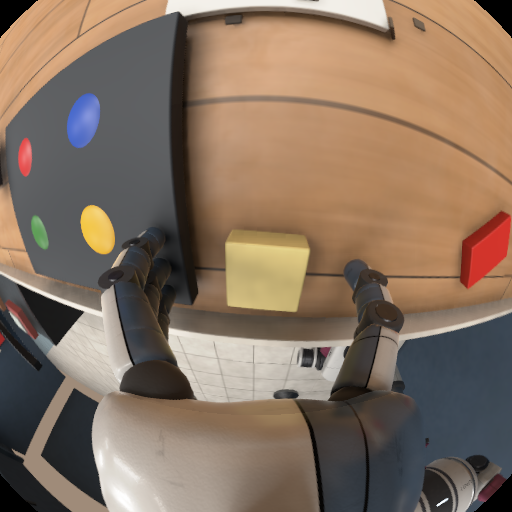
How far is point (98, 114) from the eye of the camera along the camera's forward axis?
3.31 inches

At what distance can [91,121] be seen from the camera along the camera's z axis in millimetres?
85

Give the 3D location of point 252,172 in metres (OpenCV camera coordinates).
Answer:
(-0.002, -0.056, 0.128)

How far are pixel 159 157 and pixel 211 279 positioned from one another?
10.8 cm

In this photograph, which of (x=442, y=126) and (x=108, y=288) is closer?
(x=108, y=288)

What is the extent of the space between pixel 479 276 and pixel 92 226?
15.22 inches

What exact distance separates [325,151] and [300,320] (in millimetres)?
146

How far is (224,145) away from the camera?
12.0 centimetres

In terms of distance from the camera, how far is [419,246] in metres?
0.140

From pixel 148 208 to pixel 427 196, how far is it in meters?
0.211

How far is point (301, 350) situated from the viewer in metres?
0.820

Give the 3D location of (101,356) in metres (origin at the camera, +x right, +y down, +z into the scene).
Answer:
(-2.315, 1.506, 2.150)

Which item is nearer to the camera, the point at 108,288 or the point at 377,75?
the point at 108,288

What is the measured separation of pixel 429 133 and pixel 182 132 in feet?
0.613

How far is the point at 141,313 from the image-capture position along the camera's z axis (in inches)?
2.12

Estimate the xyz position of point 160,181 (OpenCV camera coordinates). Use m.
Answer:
(-0.058, -0.045, 0.108)

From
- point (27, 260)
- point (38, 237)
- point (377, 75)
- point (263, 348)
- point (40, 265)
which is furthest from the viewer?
point (263, 348)

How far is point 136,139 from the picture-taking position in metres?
0.095

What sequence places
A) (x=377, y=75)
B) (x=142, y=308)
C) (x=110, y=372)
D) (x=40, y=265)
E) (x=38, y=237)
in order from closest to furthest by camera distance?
1. (x=142, y=308)
2. (x=377, y=75)
3. (x=38, y=237)
4. (x=40, y=265)
5. (x=110, y=372)

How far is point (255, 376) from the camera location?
177.5 centimetres

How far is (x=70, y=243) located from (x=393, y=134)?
0.288 metres

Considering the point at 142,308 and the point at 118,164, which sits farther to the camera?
the point at 118,164

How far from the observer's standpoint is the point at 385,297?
0.092 m
